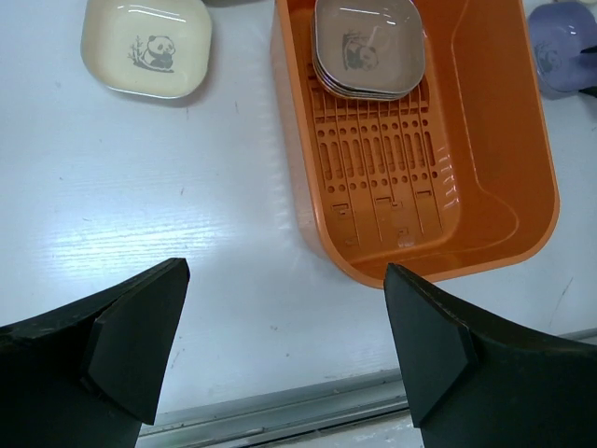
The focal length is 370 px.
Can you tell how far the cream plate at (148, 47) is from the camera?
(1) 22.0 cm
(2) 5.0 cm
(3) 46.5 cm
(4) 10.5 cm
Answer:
3
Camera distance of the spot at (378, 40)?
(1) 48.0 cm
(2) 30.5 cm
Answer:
1
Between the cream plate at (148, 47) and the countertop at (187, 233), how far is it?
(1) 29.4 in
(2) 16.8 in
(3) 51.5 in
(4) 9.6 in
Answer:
4
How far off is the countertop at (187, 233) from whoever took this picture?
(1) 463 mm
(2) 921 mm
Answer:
1
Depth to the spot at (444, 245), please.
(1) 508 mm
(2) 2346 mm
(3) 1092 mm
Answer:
1
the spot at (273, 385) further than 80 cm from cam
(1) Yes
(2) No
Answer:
2
